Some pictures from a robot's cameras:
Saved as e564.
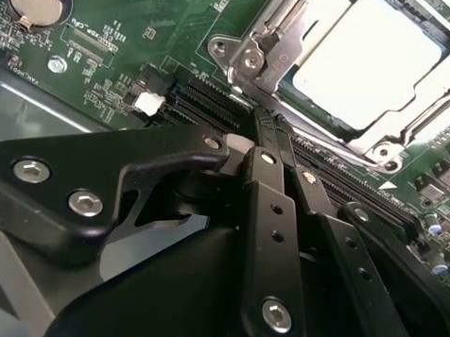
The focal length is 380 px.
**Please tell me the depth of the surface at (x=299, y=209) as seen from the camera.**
The depth is 10.8 cm.

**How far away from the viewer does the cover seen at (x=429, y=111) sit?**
I'd say 14.7 cm.

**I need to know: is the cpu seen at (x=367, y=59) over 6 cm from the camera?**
yes

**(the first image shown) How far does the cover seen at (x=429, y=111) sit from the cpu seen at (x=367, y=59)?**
They're about 3.8 cm apart.

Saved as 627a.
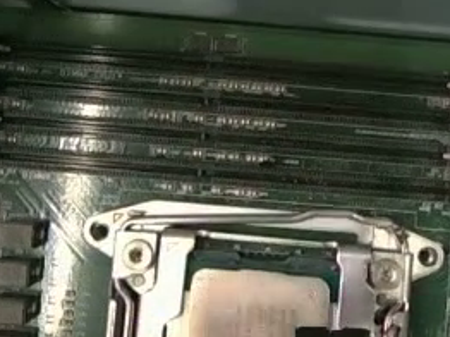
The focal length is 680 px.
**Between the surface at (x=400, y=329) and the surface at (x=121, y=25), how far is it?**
It's about 11.8 cm.

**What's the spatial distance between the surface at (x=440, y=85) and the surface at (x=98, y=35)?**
About 10.0 cm, straight-line.

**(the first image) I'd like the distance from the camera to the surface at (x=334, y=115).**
The depth is 14.8 cm.

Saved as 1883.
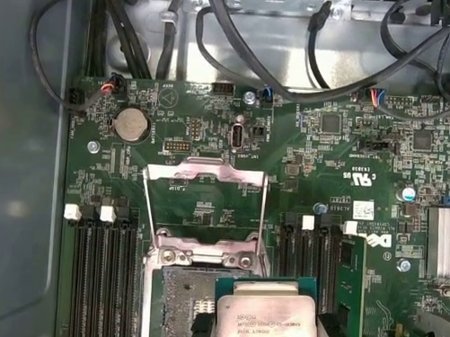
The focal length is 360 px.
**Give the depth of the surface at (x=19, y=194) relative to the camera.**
Maybe 18.5 cm.

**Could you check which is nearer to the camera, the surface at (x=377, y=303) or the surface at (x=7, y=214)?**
The surface at (x=7, y=214) is nearer the lens.

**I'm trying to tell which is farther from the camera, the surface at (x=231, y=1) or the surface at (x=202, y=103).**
the surface at (x=202, y=103)

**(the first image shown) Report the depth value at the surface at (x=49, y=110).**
It's roughly 16.5 cm from the lens.

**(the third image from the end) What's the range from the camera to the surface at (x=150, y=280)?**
Depth: 6.7 cm.

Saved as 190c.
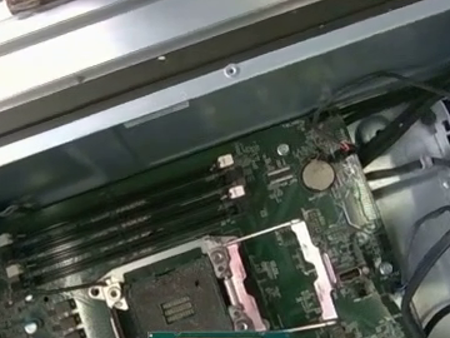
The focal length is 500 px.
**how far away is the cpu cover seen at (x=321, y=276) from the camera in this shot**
I'd estimate 31.6 cm.

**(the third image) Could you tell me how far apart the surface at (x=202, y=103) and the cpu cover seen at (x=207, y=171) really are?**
4.3 cm

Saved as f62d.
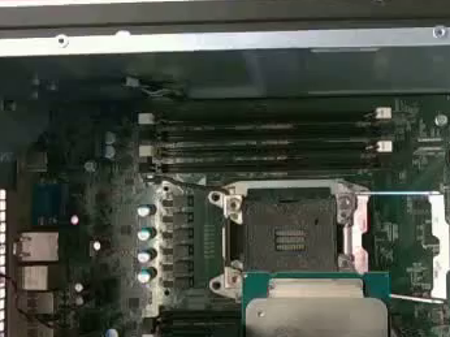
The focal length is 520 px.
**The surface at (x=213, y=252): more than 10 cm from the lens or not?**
yes

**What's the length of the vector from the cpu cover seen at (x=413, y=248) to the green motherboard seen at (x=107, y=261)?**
roughly 19.5 cm

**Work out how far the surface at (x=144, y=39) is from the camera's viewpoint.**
Its depth is about 19.1 cm.

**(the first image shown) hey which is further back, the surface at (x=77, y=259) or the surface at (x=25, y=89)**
The surface at (x=25, y=89) is the farther one.

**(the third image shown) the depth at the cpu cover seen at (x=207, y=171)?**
Approximately 21.9 cm.

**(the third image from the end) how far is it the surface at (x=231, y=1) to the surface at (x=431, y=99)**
About 14.6 cm, straight-line.

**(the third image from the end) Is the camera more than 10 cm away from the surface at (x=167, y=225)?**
yes

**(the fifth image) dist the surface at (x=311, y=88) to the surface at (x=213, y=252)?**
Best guess: 12.0 cm.

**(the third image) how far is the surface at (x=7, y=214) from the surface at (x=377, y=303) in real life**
roughly 20.9 cm

